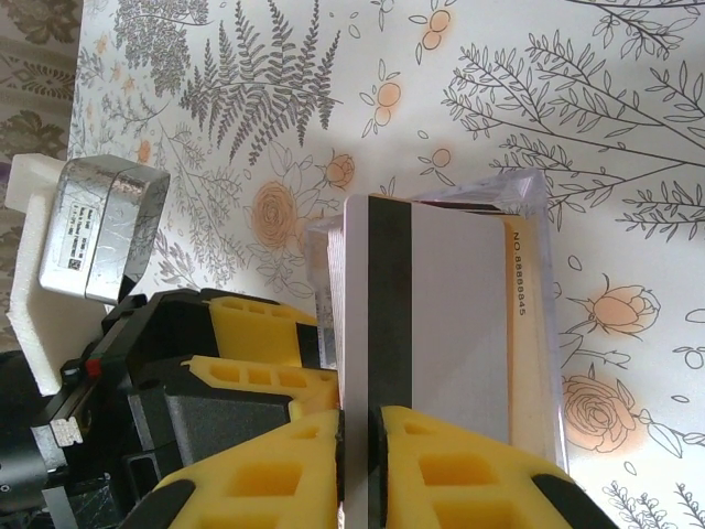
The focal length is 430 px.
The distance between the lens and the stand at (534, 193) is 158 millimetres.
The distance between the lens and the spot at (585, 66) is 150 millimetres.
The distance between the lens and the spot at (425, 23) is 188 millimetres.
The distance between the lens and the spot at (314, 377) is 155 millimetres.
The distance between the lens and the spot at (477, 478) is 69 millimetres.
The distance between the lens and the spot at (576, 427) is 156 millimetres.
